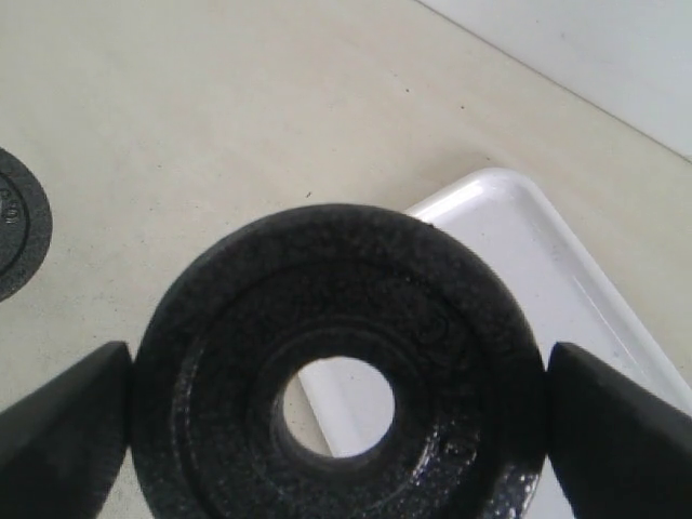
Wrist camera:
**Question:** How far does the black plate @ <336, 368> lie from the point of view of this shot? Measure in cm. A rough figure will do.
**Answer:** 10 centimeters.

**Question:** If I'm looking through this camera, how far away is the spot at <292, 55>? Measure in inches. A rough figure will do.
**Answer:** 18 inches.

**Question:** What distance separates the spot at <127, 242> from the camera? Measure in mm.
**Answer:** 439 millimeters.

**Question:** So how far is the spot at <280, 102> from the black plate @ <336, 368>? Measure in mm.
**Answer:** 378 millimeters.

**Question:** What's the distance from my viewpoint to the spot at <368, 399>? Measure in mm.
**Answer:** 90 millimeters.

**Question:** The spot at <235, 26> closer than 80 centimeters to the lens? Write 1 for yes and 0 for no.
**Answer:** 1

